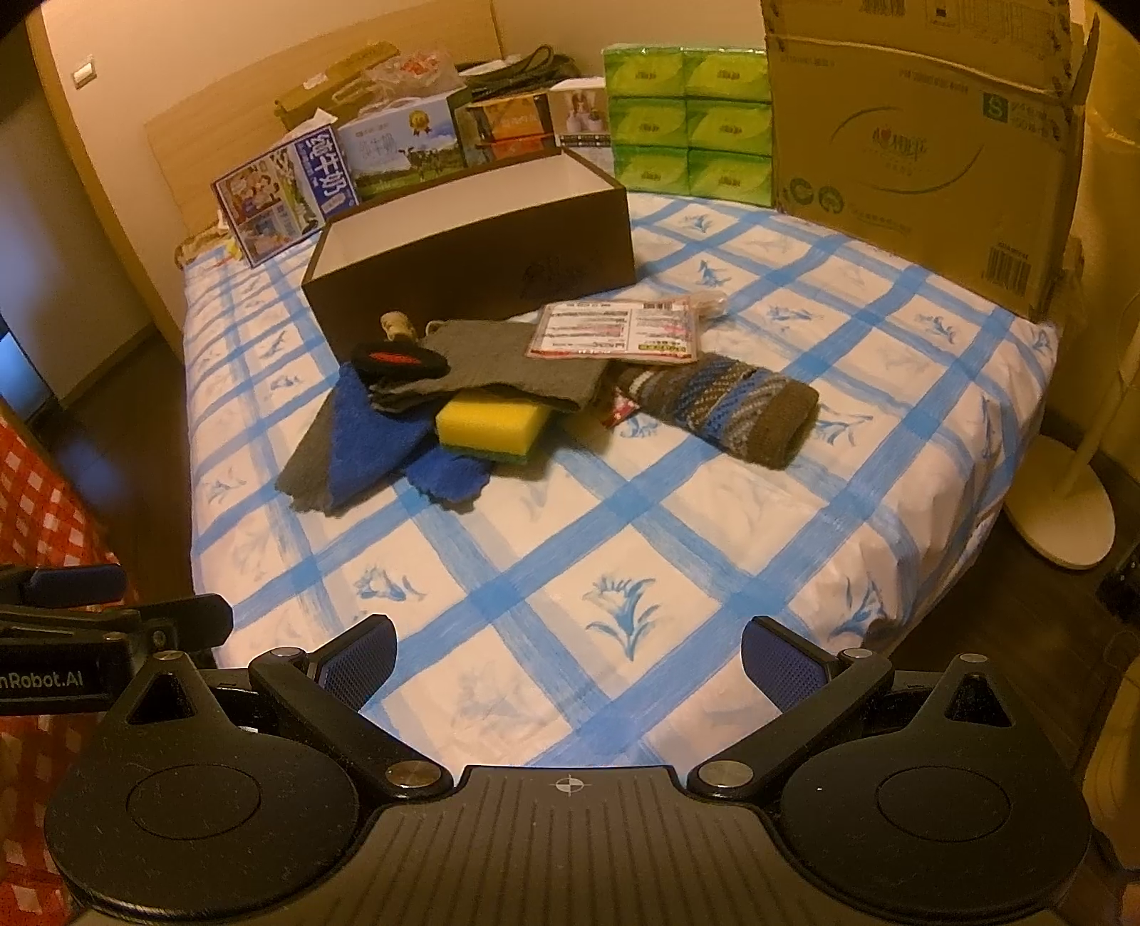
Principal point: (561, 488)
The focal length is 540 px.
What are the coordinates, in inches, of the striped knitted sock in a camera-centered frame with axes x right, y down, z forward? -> 5.3, -2.2, 14.4
